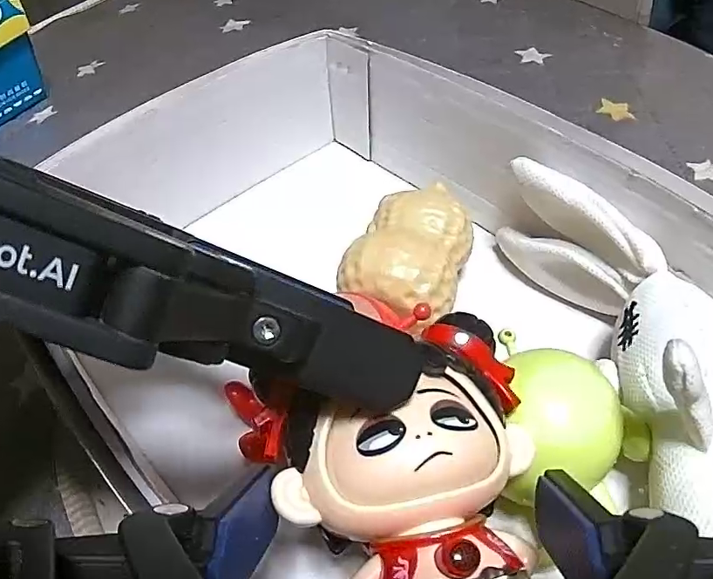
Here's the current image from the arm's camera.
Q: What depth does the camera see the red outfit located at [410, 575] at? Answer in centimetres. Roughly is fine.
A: around 12cm
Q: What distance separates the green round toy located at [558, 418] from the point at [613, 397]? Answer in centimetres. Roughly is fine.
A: around 2cm
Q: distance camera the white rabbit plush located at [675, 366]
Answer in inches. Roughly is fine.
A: around 7in
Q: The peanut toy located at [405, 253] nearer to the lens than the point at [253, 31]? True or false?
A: true
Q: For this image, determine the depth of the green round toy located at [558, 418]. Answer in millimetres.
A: around 172mm
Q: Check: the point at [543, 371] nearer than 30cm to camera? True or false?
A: true
